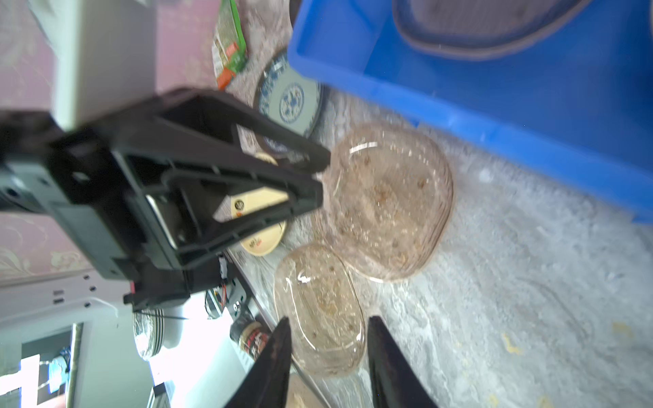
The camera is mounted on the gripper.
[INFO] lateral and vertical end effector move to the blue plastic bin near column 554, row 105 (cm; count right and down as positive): +16.3, -7.0
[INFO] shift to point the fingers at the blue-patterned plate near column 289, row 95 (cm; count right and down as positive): -5.5, -6.2
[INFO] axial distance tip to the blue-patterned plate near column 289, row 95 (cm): 31.6
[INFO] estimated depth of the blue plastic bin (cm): 16.3
